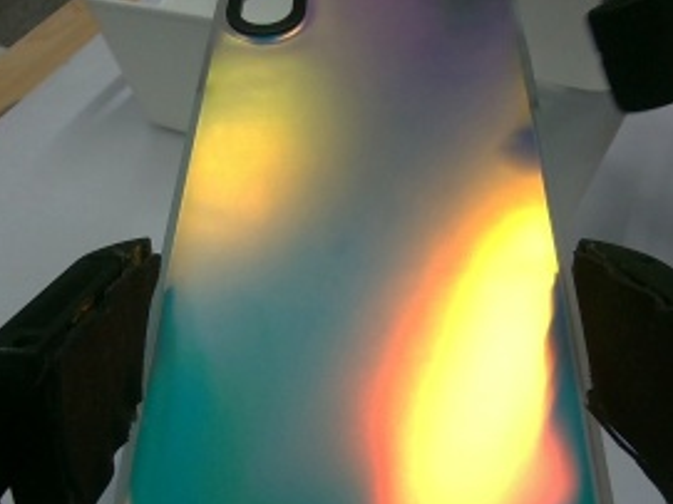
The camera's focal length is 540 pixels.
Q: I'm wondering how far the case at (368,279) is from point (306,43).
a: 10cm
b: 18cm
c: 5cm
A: c
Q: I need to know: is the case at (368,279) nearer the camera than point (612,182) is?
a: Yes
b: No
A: a
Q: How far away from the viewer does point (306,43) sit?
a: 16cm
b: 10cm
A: b
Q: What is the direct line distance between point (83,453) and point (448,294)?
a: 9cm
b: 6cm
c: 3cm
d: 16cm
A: b
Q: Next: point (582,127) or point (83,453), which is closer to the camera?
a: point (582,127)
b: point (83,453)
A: b
